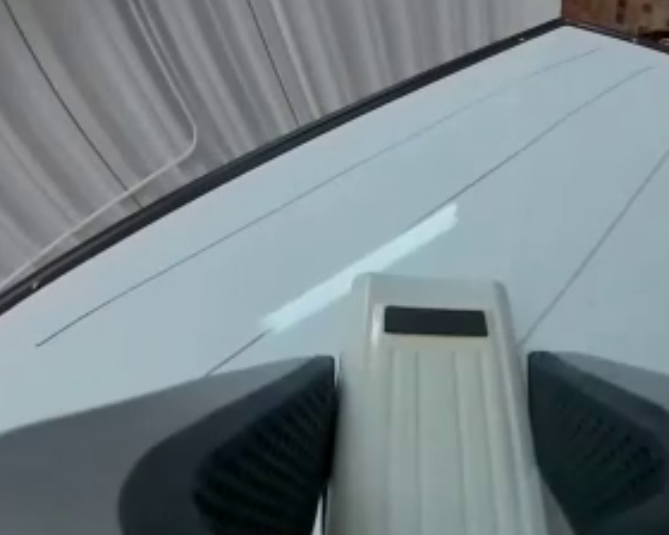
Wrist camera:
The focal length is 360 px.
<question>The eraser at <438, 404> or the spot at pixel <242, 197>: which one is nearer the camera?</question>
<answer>The eraser at <438, 404>.</answer>
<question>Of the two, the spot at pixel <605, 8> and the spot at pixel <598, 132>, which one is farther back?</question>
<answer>The spot at pixel <605, 8>.</answer>
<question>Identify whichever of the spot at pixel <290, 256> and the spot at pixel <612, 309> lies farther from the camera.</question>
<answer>The spot at pixel <290, 256>.</answer>
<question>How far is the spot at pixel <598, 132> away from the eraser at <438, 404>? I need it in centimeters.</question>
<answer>About 22.0 cm.</answer>
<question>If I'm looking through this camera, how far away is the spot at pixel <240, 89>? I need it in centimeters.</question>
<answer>About 138.7 cm.</answer>
